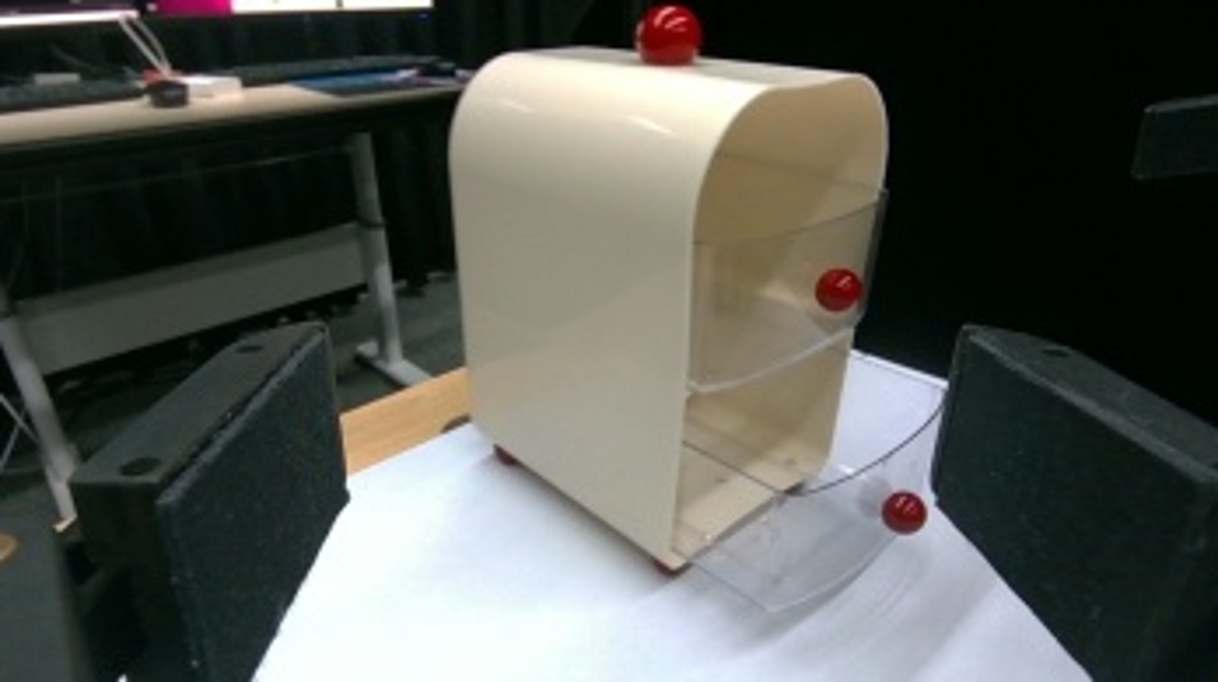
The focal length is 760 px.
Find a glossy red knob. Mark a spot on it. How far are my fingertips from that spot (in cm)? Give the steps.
Where the fingertips would meet: pixel (654, 442), depth ≈ 11.2 cm
Glossy red knob: pixel (670, 29), depth ≈ 29.9 cm
Ahead = object depth - fingertip depth = 29.9 - 11.2 = 18.7 cm
Right of the fingertips ≈ 2.4 cm
Down from the fingertips ≈ -15.2 cm
Total distance = √(ahead² + right² + down²) = √(18.7² + 2.4² + (-15.2)²) = 24.2 cm
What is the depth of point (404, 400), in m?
0.532
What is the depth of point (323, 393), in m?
0.096
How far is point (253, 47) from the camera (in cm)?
170.5
